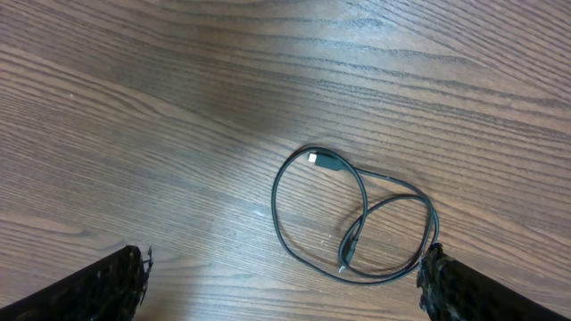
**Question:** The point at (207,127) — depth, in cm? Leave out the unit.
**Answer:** 25.7

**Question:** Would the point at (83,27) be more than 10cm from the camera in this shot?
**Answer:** yes

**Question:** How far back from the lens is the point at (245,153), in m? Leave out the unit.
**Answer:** 0.268

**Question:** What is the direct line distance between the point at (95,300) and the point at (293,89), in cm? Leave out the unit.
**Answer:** 20.5

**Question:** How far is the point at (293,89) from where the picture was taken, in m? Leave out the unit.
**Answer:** 0.246

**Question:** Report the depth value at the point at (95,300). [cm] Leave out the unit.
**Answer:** 7.3

